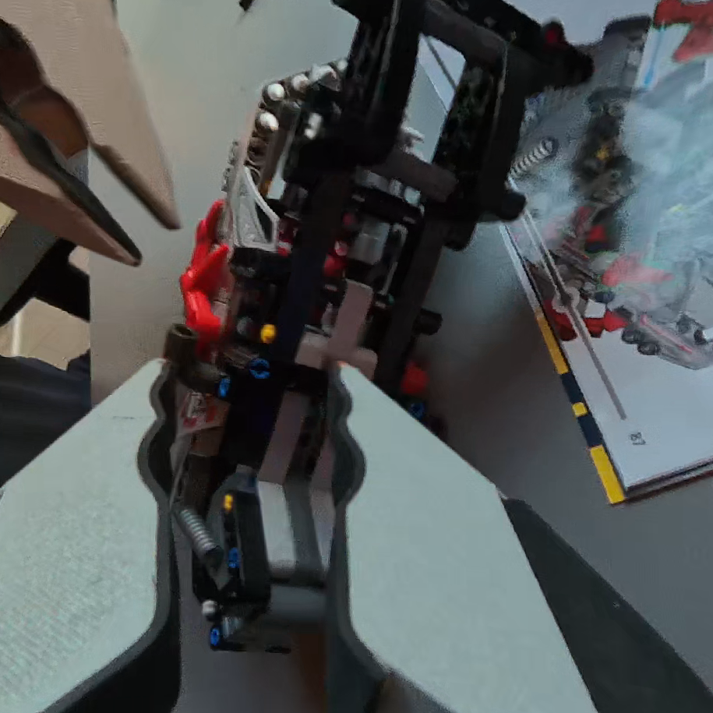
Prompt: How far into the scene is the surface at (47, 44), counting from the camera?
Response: 15.2 centimeters

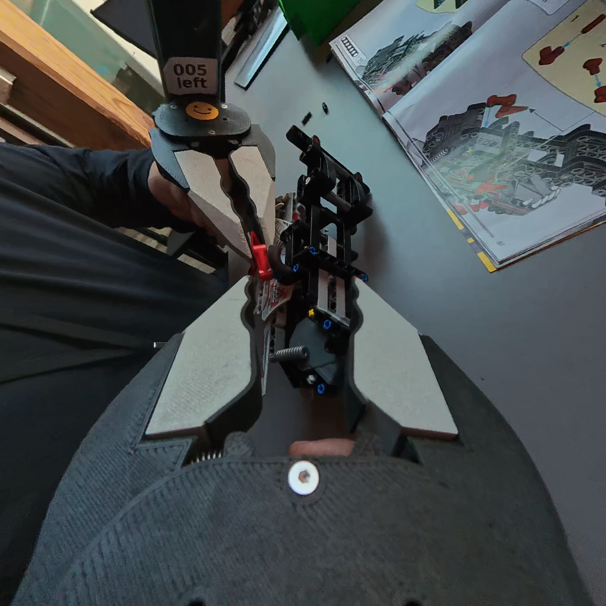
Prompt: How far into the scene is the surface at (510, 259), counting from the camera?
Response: 14.7 centimeters

